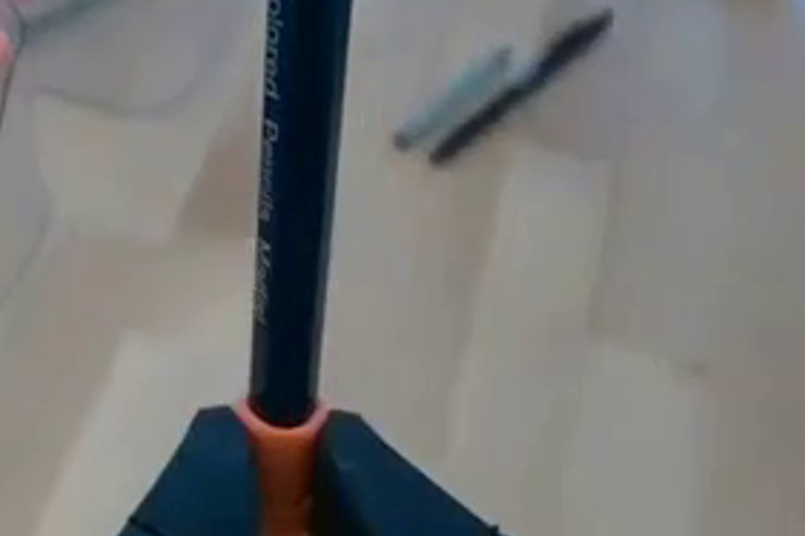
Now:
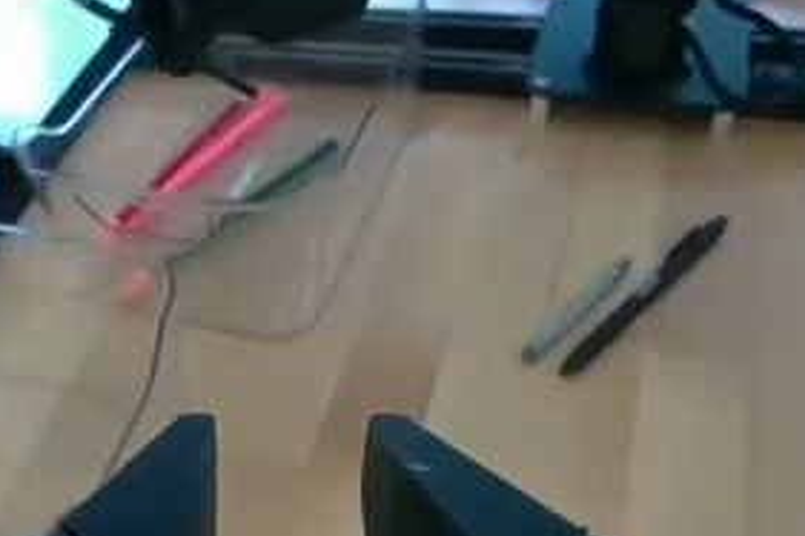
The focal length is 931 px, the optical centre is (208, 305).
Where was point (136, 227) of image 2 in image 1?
out of view
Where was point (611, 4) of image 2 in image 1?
out of view
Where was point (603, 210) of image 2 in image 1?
out of view
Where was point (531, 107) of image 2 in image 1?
out of view
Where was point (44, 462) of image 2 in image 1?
out of view
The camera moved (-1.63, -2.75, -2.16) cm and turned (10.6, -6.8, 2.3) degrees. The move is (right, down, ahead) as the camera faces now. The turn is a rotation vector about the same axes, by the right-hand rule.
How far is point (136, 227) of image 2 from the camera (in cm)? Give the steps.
In image 1: out of view, so can't triangulate
Estimated depth: about 59.4 cm
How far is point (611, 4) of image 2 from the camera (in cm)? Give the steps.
In image 1: out of view, so can't triangulate
Estimated depth: about 56.4 cm
